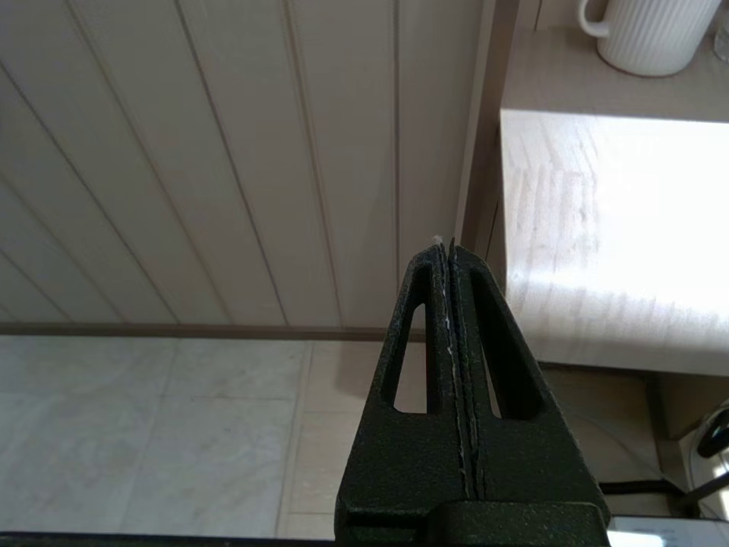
distant one of the surface at (188, 90), the surface at (690, 318): the surface at (188, 90)
distance from camera to the surface at (29, 74): 67.9 cm
the surface at (690, 318) ↔ the surface at (269, 392) distance: 89.0 cm
